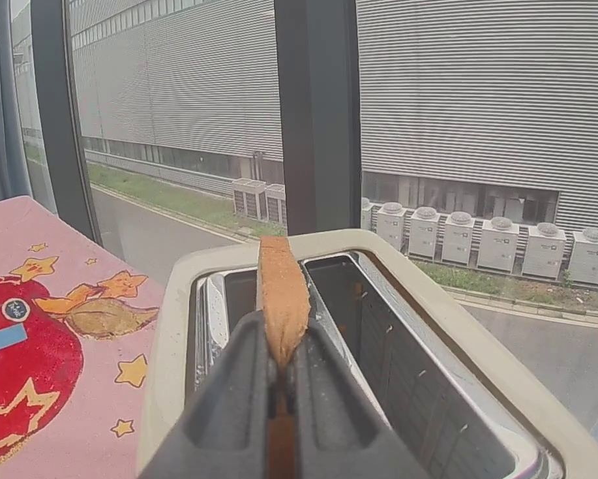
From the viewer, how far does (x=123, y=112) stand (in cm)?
108.2

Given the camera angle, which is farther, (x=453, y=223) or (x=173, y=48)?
(x=173, y=48)

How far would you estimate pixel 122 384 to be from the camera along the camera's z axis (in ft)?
0.95

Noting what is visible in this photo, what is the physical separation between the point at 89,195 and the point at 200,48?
118.3 cm

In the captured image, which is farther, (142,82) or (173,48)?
(142,82)

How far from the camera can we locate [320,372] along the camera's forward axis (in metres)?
0.07

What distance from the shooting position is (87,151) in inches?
55.55

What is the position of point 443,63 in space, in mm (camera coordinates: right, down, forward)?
(227, -257, 447)

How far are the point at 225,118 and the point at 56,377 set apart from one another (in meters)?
0.69

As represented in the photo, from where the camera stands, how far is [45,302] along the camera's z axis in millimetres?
383

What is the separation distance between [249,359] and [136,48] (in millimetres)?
1158

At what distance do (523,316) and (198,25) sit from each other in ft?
3.17

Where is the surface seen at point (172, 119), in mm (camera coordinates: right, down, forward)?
(-383, -348, 928)

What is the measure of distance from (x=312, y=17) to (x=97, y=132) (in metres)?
1.24

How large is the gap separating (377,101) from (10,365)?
0.63m

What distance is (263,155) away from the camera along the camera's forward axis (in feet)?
2.58

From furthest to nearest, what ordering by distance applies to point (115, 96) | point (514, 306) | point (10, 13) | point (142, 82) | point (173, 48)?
point (10, 13) > point (115, 96) > point (142, 82) > point (173, 48) > point (514, 306)

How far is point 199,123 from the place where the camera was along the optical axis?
34.07 inches

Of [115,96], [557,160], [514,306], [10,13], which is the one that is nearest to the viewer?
[557,160]

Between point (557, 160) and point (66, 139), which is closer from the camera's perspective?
point (557, 160)

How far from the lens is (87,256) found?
491mm

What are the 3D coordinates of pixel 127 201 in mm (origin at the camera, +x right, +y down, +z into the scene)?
(-708, -131, 1306)

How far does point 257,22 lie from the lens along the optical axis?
63.1cm
